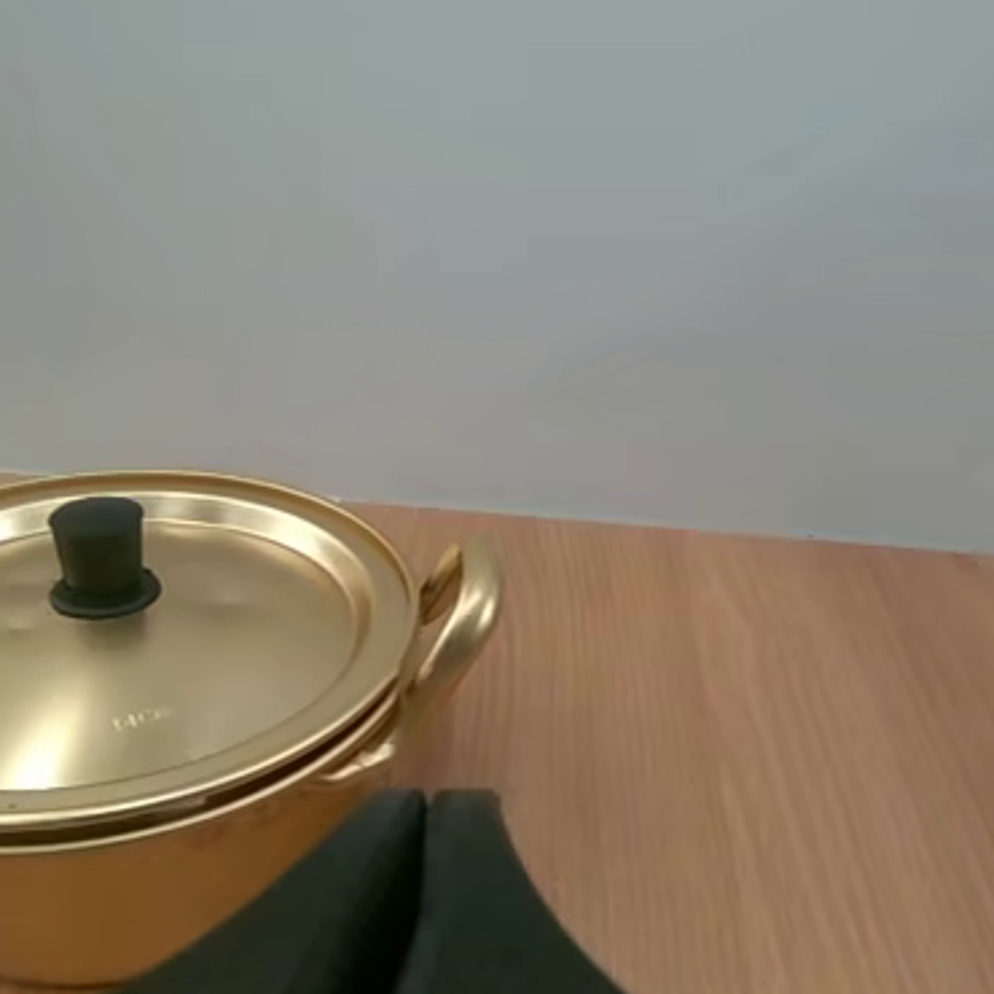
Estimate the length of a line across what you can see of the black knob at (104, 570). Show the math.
Physical size: about 3.2 cm
Endpoints: (102, 497), (106, 618)
Size in pixels = sqrt((106 - 102)^2 + (618 - 497)^2) = 121 px
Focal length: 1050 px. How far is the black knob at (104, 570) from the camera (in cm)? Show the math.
Depth = focal length * physical size / size in pixels = 1050 * 3.2 / 121 = 27.8 cm
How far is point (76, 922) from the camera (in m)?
0.239
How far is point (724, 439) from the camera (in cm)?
48.5
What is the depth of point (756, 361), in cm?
46.5
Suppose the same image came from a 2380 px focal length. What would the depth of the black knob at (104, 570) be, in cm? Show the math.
Depth = focal length * physical size / size in pixels = 2380 * 3.2 / 121 = 62.9 cm
